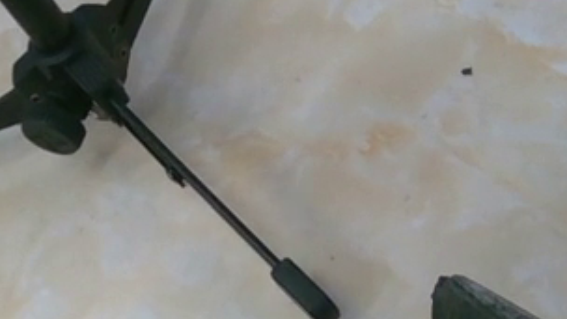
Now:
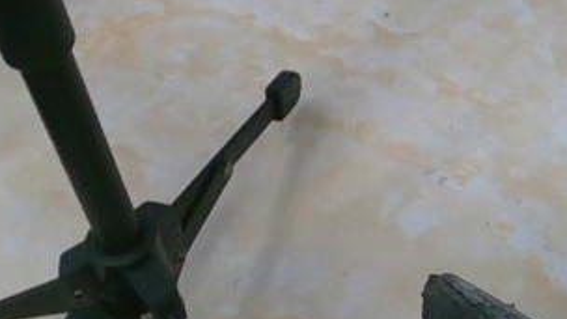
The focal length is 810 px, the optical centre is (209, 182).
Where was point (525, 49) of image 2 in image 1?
out of view
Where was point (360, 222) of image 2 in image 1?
[307, 28]
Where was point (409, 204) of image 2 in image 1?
out of view
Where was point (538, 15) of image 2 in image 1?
out of view
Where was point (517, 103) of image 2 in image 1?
out of view
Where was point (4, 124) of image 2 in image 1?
out of view
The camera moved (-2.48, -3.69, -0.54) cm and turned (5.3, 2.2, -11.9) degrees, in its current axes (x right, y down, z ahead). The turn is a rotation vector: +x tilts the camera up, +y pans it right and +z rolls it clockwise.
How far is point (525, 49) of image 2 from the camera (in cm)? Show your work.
In image 1: out of view, so can't triangulate
Depth by eye ~ 34.0 cm
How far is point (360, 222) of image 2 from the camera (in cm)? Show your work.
In image 1: (307, 28)
Lens distortion: small
Corrected for the turn = (307, 28) rotated by (-5.3, -2.2, 11.9) degrees = (296, 124)
Parallax in y = 124 - 222 = -98 px
Pixels from centre = 124 - 182 = -58 px
Depth = (focal length * move down - pixels from centre * move ahead) / parallax = (810 * (-3.69) - (-58) * (-0.54)) / (-98) = (-2988.9 - 31.32) / (-98) = -3020.22 / (-98) = 30.8 cm
